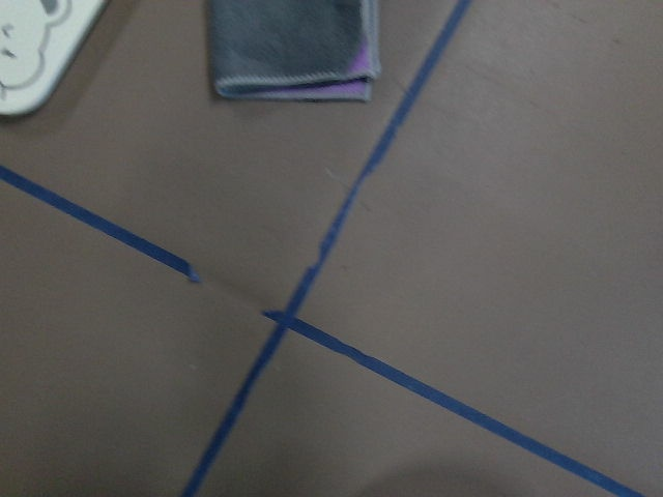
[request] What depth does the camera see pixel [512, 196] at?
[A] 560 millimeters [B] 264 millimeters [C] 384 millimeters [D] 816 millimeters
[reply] [C] 384 millimeters
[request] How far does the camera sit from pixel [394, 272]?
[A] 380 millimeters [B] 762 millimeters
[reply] [A] 380 millimeters
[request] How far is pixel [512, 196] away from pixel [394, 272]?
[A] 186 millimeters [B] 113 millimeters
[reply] [B] 113 millimeters
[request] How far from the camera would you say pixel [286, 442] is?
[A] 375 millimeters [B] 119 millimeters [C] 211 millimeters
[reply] [A] 375 millimeters
